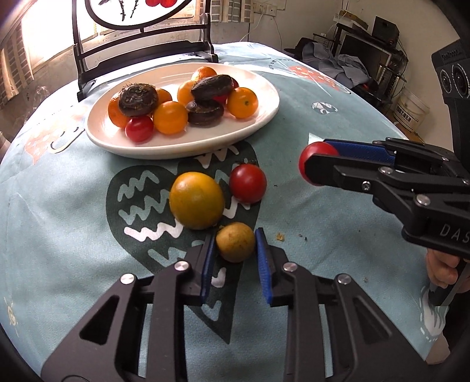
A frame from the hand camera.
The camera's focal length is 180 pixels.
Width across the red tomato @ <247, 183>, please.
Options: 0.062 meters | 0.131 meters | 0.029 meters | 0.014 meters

0.029 meters

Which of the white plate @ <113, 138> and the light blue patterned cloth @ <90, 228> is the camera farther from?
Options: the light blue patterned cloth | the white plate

the white plate

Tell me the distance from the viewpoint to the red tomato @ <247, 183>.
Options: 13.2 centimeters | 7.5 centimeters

13.2 centimeters

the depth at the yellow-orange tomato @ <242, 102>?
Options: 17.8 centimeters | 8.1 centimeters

17.8 centimeters

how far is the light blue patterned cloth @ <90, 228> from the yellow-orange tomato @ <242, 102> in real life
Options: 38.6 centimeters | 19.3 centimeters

19.3 centimeters

